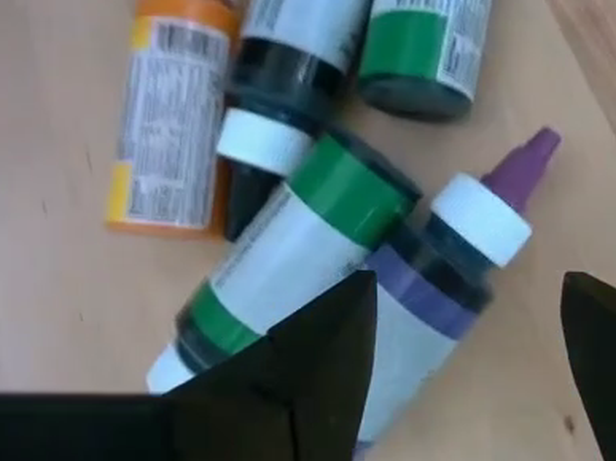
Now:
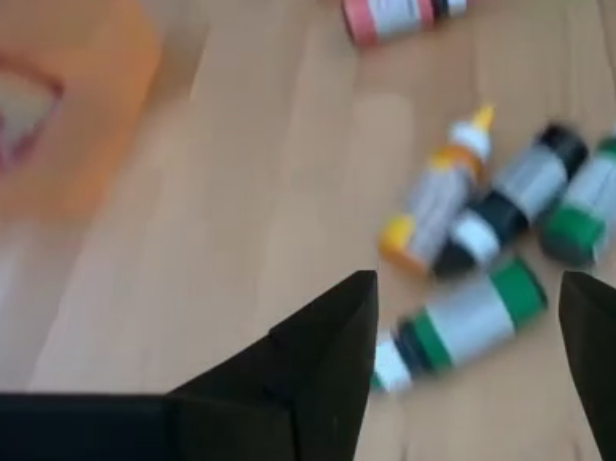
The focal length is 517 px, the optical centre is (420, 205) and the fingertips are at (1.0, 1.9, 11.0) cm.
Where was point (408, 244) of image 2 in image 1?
[132, 207]
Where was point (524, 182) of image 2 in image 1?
[302, 1]
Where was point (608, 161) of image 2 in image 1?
out of view
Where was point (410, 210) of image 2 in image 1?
[130, 142]
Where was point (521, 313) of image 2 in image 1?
[372, 231]
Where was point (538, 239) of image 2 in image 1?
[366, 93]
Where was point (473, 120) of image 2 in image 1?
out of view
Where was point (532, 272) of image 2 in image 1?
[374, 159]
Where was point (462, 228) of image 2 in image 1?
[227, 134]
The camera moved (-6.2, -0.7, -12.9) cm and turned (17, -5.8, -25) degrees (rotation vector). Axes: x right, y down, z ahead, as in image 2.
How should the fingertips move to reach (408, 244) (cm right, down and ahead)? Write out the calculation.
Same point in image 1: (132, 207)
Lens distortion: small
With the camera's turn undone = (132, 207) rotated by (-17, 5.8, 25) degrees = (186, 247)
Disparity in x = 186 - 408 = -222 px
Pixels from centre = 186 - 420 = -234 px
Depth = (focal length * move right - pixels from centre * move ahead) / disparity = (517 * (-6.2) - (-234) * (-12.9)) / (-222) = (-3205.4 - 3018.6) / (-222) = -6224 / (-222) = 28.0 cm
Right of the camera = (x - centre x) * depth / focal length = (408 - 420) * 28.0 / 517 = -0.6 cm
Down from the camera = (y - centre y) * depth / focal length = (244 - 205) * 28.0 / 517 = 2.1 cm
From the fingertips = (right, down, depth) - fingertips = (-0.6, 2.1, 28.0) - (1.0, 1.9, 11.0) = (-1.6, 0.2, 17.0) cm
Between the fingers? no
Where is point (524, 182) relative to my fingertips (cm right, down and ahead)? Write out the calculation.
Same point in image 1: (302, 1)
Lens distortion: small
With the camera's turn undone = (302, 1) rotated by (-17, 5.8, 25) degrees = (419, 144)
Disparity in x = 419 - 524 = -105 px
Pixels from centre = 419 - 420 = -1 px
Depth = (focal length * move right - pixels from centre * move ahead) / disparity = (517 * (-6.2) - (-1) * (-12.9)) / (-105) = (-3205.4 - 12.9) / (-105) = -3218.3 / (-105) = 30.7 cm
Right of the camera = (x - centre x) * depth / focal length = (524 - 420) * 30.7 / 517 = 6.2 cm
Down from the camera = (y - centre y) * depth / focal length = (182 - 205) * 30.7 / 517 = -1.4 cm
From the fingertips = (right, down, depth) - fingertips = (6.2, -1.4, 30.7) - (1.0, 1.9, 11.0) = (5.2, -3.3, 19.7) cm
Between the fingers? no
